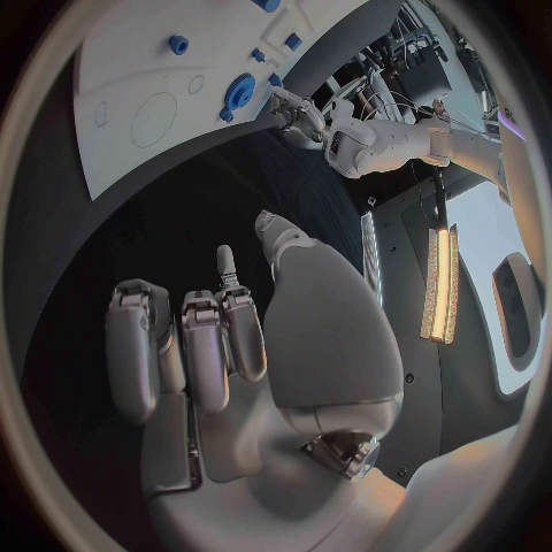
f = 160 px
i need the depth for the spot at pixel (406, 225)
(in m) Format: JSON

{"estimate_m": 1.732}

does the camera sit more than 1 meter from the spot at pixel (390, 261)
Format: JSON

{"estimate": true}

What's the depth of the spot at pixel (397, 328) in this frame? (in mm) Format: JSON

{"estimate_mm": 1236}

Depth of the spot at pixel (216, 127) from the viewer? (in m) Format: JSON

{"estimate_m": 0.242}

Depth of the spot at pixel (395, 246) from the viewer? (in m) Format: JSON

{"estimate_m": 1.773}

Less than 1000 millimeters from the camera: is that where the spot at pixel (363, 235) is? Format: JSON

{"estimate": false}

